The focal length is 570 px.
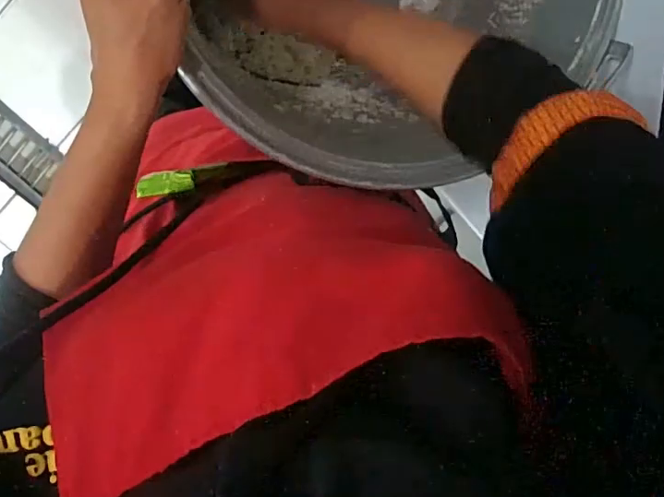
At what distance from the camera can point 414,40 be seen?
320mm

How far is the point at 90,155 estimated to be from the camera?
273 millimetres

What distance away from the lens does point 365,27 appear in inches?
13.34

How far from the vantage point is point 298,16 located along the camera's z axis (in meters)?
0.358

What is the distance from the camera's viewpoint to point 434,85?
30.7cm

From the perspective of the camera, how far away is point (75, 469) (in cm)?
18.5
